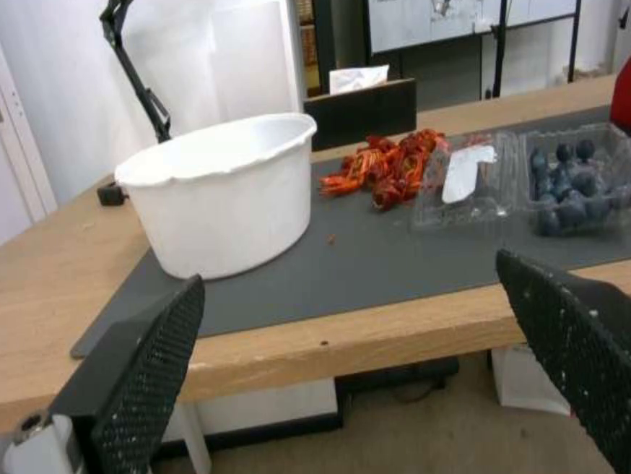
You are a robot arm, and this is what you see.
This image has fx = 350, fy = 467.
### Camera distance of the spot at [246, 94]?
80.2 centimeters

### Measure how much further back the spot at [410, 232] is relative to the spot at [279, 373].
11.1 centimeters

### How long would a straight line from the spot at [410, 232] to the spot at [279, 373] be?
18.8 centimeters

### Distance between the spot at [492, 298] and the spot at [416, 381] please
105.7 centimeters

